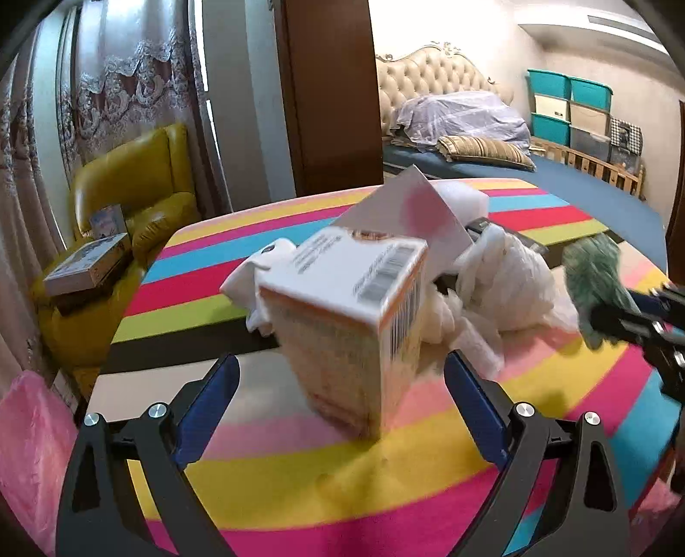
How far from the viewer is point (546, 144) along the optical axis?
218.8cm

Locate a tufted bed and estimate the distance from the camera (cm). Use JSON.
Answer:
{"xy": [449, 80], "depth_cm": 168.0}

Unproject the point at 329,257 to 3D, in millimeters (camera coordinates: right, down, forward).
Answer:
(-5, -8, 104)

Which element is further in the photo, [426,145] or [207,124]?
[426,145]

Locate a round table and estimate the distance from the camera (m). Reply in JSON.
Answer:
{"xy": [324, 482], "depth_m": 0.112}

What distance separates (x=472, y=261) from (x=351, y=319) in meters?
0.121

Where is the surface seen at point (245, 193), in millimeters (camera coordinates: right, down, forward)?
(-569, -503, 1445)

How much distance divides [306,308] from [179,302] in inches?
9.39

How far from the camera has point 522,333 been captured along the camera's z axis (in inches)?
6.76

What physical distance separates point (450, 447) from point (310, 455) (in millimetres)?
79

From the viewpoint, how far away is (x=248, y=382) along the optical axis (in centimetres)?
17.1

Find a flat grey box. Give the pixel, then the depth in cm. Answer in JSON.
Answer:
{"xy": [411, 214], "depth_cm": 15.9}

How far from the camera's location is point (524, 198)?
424 millimetres

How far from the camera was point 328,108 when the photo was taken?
2.039 feet

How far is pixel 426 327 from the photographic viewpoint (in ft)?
0.520

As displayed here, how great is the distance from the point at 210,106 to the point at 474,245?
160.2cm

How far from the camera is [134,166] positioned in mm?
982

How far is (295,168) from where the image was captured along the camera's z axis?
69.2 cm

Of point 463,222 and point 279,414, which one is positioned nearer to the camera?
point 279,414

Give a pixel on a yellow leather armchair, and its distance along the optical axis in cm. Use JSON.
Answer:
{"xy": [139, 188], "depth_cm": 103.3}

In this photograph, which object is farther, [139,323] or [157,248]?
[157,248]

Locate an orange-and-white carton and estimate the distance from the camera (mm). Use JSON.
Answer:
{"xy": [346, 318], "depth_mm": 80}
